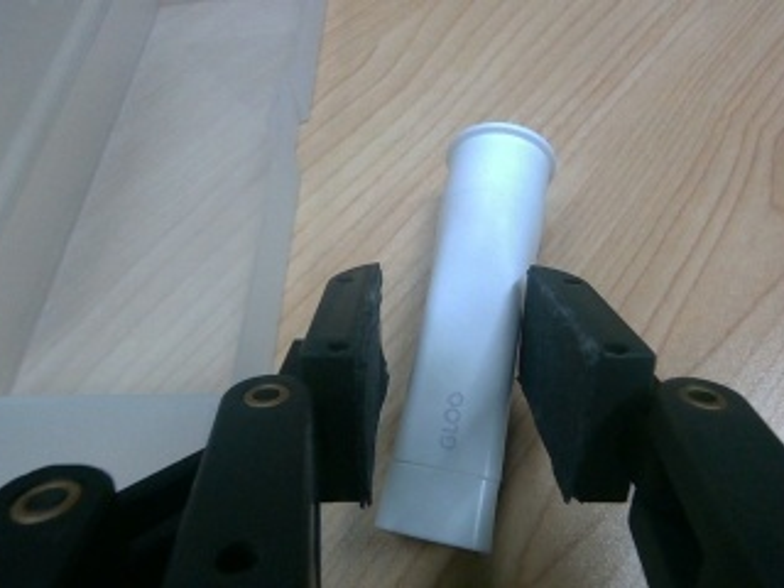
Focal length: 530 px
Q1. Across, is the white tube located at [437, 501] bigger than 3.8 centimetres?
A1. No.

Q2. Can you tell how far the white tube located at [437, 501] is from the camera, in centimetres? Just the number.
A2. 9

